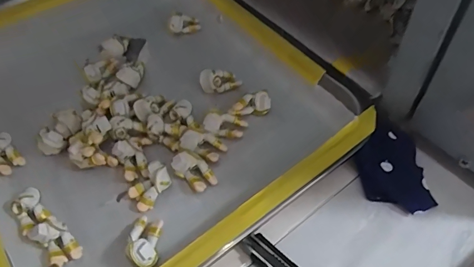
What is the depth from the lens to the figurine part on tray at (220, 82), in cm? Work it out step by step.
Edges: (199, 81), (241, 81)
Actual size across the line of sight: about 3.4 cm
Size in pixels = 241 - 199 = 42 px
Focal length: about 370 px
Depth = focal length * actual size / size in pixels = 370 * 3.4 / 42 = 30.0 cm
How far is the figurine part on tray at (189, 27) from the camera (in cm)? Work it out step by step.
Edges: (167, 24), (200, 24)
Actual size across the line of sight: about 3.0 cm
Size in pixels = 200 - 167 = 33 px
Depth = focal length * actual size / size in pixels = 370 * 3.0 / 33 = 33.6 cm
